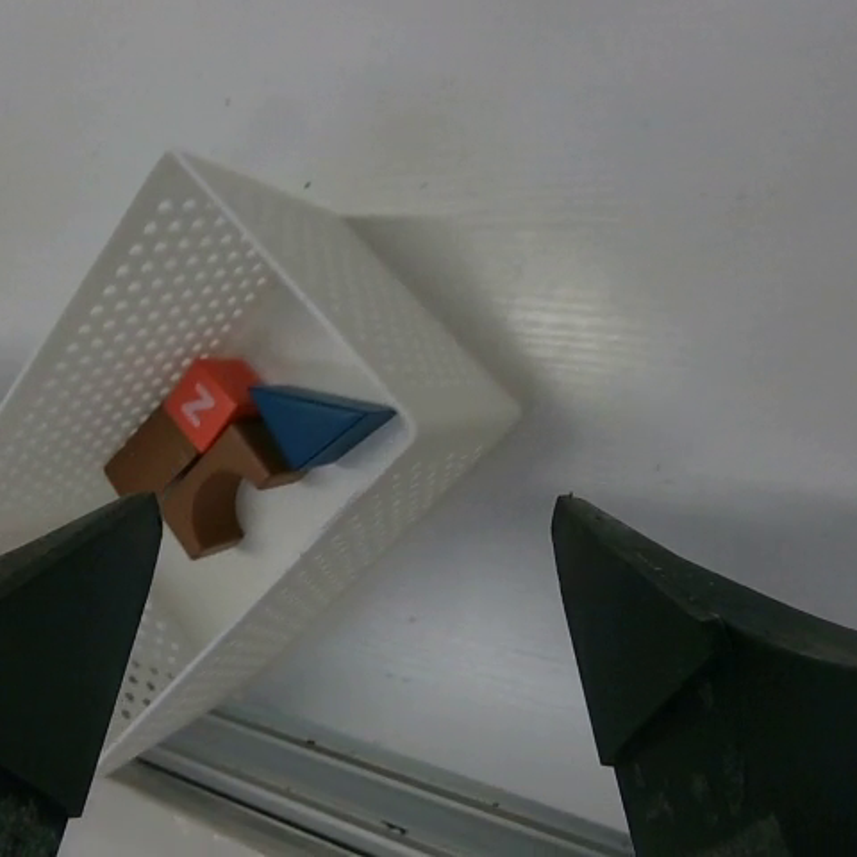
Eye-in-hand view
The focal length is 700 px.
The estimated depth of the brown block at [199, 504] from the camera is 30.3 cm.
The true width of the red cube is 3.9 cm.
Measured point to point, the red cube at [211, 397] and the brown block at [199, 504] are 4.8 cm apart.
